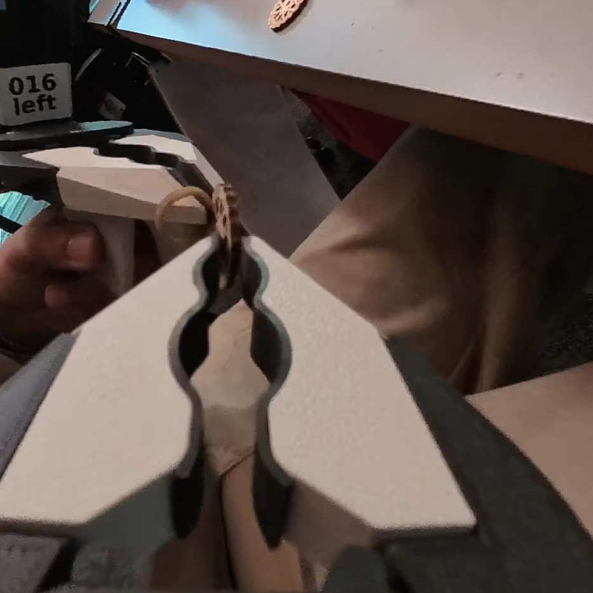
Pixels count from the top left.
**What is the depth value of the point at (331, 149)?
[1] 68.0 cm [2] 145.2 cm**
[2] 145.2 cm

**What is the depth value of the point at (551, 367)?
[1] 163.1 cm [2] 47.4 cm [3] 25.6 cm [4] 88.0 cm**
[4] 88.0 cm

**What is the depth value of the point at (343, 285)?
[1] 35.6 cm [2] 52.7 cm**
[1] 35.6 cm

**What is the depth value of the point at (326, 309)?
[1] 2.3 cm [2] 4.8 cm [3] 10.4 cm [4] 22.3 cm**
[3] 10.4 cm

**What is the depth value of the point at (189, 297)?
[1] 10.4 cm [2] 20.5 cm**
[1] 10.4 cm

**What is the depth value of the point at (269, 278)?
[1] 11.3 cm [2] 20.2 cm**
[1] 11.3 cm

